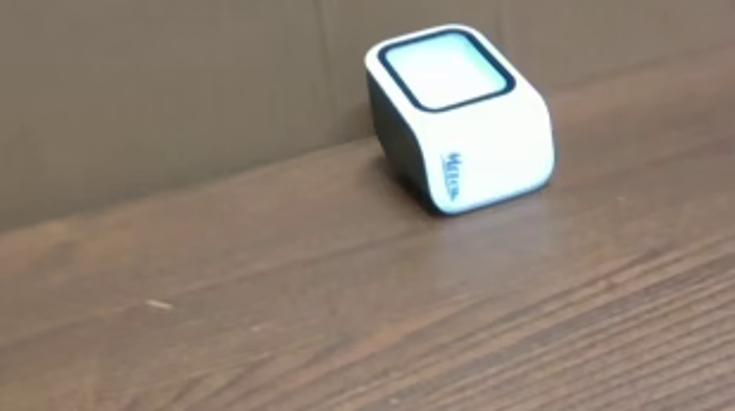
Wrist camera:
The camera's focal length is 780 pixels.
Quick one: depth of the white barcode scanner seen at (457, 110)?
49.1 centimeters.
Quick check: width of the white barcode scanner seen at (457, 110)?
10.6 centimeters.
